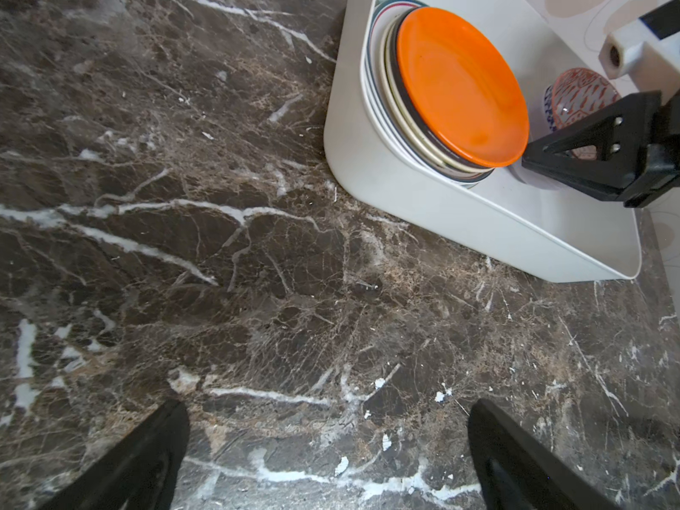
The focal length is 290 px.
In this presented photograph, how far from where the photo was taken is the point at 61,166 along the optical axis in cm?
15.4

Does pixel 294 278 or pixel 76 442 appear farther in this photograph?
pixel 294 278

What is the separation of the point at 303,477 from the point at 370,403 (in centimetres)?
6.5

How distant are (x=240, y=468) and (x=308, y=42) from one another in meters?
0.32

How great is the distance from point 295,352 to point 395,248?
12.3 centimetres

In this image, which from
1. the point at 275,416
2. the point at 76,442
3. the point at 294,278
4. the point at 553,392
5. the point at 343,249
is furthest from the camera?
the point at 553,392

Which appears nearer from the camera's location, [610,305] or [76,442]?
[76,442]

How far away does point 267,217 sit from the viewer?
20.7cm

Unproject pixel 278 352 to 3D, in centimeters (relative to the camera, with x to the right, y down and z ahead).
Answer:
(-4.2, 6.2, 19.2)

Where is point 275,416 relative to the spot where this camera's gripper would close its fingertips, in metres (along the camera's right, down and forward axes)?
(-0.037, 0.047, 0.089)

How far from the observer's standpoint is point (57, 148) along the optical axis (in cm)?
15.5

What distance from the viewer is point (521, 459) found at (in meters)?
0.07

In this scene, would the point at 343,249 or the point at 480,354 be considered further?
the point at 480,354

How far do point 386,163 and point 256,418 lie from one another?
0.564ft

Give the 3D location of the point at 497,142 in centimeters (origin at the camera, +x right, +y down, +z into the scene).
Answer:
(13.9, -9.4, 26.2)

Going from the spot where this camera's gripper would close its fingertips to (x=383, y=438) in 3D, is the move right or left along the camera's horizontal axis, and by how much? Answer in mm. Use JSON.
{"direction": "right", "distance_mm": 38}

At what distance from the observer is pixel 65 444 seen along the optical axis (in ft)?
0.44

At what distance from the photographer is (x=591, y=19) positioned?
0.47 metres

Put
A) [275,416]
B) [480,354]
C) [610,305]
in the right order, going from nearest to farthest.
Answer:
[275,416] → [480,354] → [610,305]

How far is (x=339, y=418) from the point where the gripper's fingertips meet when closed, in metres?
0.12

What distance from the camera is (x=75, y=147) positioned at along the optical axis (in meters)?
0.16

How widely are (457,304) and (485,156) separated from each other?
12.9 centimetres

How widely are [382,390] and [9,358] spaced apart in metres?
0.22

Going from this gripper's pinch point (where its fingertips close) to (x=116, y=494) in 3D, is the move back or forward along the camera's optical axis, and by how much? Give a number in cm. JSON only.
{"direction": "back", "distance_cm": 3.2}

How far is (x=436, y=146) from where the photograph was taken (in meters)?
0.23

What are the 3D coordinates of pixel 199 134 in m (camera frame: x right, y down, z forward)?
(-0.098, -0.079, 0.195)

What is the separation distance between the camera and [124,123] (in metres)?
0.17
